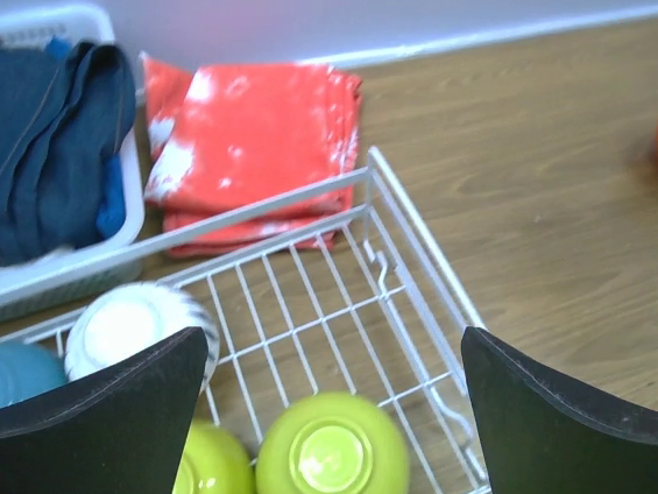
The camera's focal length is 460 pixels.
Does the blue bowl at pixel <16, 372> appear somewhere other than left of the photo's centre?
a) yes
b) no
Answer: b
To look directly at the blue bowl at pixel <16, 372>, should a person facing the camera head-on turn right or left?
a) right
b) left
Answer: a
